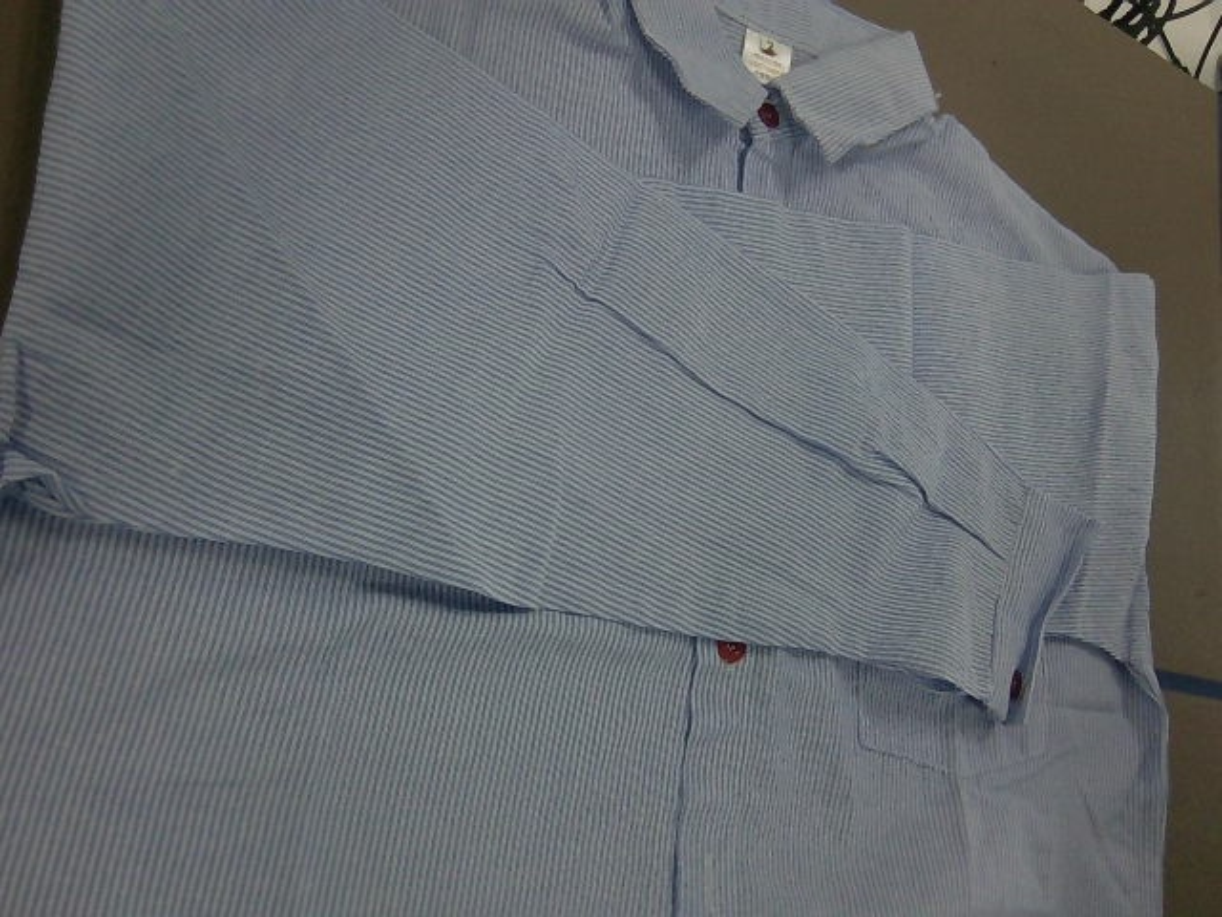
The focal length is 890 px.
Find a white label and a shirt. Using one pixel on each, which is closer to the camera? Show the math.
White label: pixel (770, 58), depth ≈ 41.9 cm
Shirt: pixel (430, 411), depth ≈ 31.1 cm
Compare the depths: 31.1 < 41.9
Answer: shirt
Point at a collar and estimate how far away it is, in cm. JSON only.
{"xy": [863, 86], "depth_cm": 42.7}
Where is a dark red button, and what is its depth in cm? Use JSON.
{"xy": [732, 654], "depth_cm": 35.2}
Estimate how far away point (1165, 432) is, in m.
0.515
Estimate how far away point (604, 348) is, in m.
0.350
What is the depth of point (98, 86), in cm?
28.4
